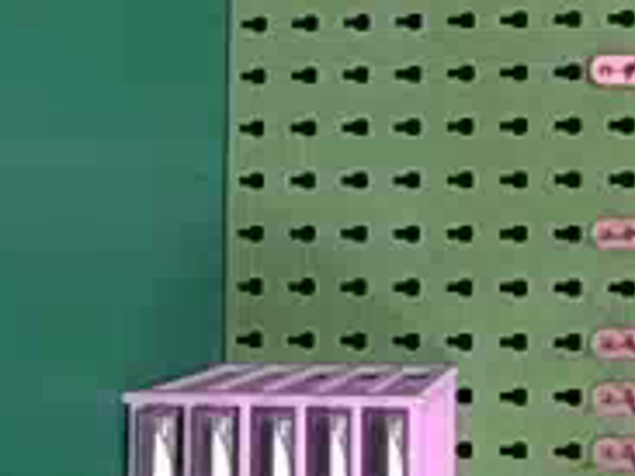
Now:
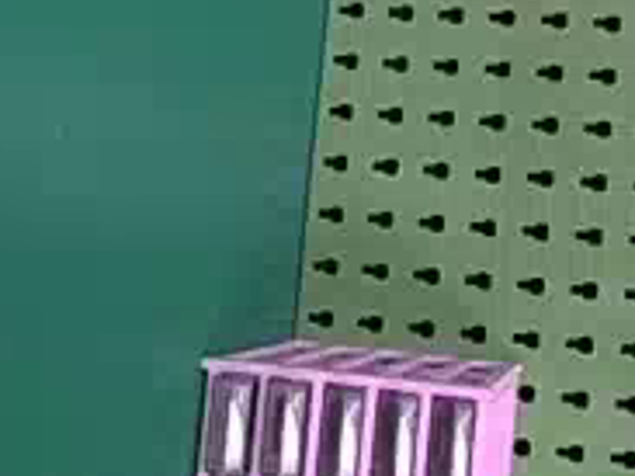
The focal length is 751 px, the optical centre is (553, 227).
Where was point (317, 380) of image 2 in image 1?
[244, 404]
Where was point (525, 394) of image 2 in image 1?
[463, 397]
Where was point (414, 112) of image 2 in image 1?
[328, 124]
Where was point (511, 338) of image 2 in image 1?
[445, 342]
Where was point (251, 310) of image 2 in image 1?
[173, 339]
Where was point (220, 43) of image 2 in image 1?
[111, 69]
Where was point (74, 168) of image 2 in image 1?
out of view
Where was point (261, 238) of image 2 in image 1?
[177, 264]
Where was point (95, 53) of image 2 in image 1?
out of view
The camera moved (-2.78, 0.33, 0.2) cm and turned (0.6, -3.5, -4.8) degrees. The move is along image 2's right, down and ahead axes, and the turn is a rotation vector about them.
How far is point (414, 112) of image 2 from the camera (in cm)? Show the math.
In image 1: (328, 124)
Lens distortion: small
Without the rotation = (328, 124) rotated by (-0.6, 3.5, 4.8) degrees = (386, 117)
Disparity in x = 386 − 414 = -28 px
Pixels from centre = 386 − 553 = -167 px
Depth = (focal length × move right − pixels from centre × move ahead) ÷ disparity = (751 × (-2.78) − (-167) × 0.2) ÷ (-28) = (-2087.78 − (-33.4)) ÷ (-28) = -2054.38 ÷ (-28) = 73.4 cm
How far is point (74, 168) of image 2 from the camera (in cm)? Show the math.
In image 1: out of view, so can't triangulate
Depth ≈ 42.8 cm
